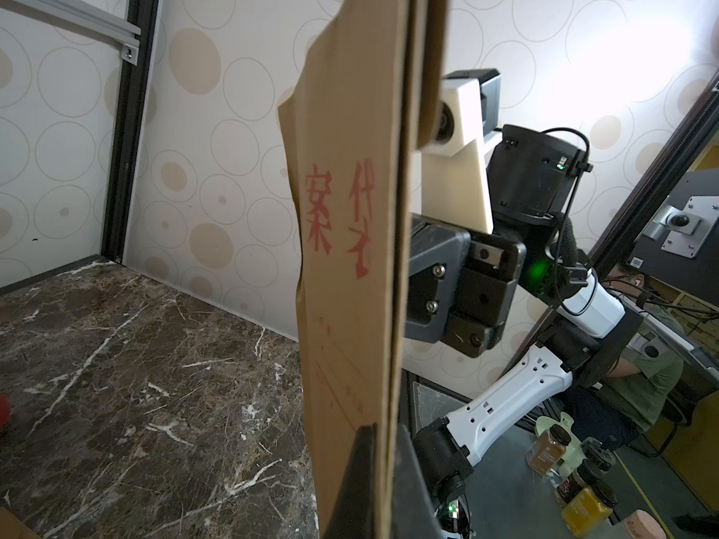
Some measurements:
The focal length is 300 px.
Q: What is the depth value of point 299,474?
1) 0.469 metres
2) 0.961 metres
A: 1
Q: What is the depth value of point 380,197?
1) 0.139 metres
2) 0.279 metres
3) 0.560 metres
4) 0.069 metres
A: 4
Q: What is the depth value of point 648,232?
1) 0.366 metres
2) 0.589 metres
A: 2
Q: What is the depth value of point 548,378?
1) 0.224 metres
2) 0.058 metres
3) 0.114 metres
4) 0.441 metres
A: 4
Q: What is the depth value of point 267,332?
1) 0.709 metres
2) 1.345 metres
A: 1
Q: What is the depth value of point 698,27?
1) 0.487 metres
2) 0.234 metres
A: 1
